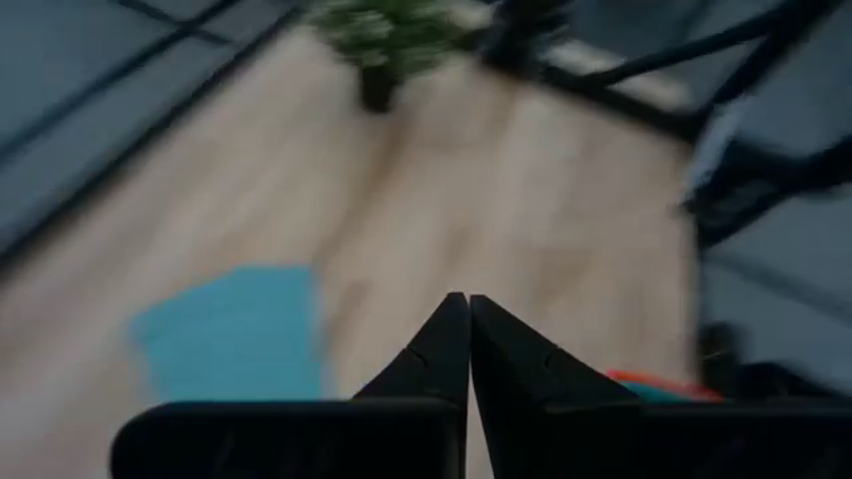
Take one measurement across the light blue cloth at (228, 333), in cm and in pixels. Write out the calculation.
Real span ≈ 17.6 cm
Opposite edges: (132, 335), (317, 333)
Span in the image = sqrt((317 - 132)^2 + (335 - 333)^2) = 185 px
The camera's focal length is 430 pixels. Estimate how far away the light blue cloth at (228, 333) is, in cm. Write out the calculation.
Depth = focal length * real span / span in the image = 430 * 17.6 / 185 = 40.9 cm
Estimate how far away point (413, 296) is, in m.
0.496
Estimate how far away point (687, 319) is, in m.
0.549
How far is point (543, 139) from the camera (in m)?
0.699
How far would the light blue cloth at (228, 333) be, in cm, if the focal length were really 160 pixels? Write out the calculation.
Depth = focal length * real span / span in the image = 160 * 17.6 / 185 = 15.2 cm
